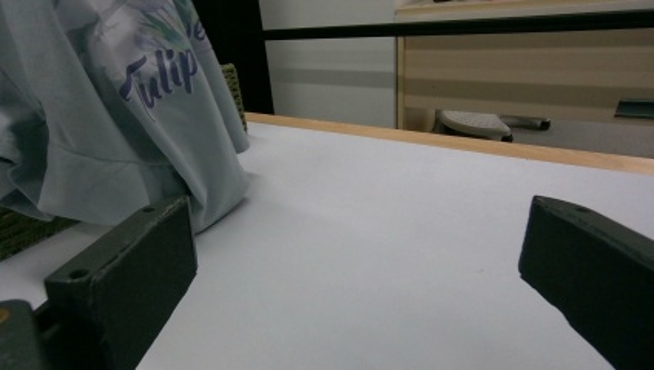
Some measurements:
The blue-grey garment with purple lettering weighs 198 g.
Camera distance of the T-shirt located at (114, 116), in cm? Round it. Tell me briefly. Approximately 27 centimetres.
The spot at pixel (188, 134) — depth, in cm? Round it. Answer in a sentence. The camera is 31 centimetres from the spot at pixel (188, 134).
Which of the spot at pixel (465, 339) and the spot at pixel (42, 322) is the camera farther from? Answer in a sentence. The spot at pixel (465, 339) is deeper.
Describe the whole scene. A white surface with a wooden edge fills most of the view, and dark gripper jaws come in from the left and right. On the left, a light blue-grey garment with purple lettering hangs over something woven. Behind the table are a dark horizontal bar, pale wooden furniture and part of a light-coloured object near the floor.
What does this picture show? A robot gripper's dark jaws are open over a white tabletop, with a pale blue-grey garment draped at the left.
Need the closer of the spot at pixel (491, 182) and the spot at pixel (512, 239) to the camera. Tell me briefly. Should be the spot at pixel (512, 239).
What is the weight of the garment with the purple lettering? The garment weighs 198 g.
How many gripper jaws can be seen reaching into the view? Two
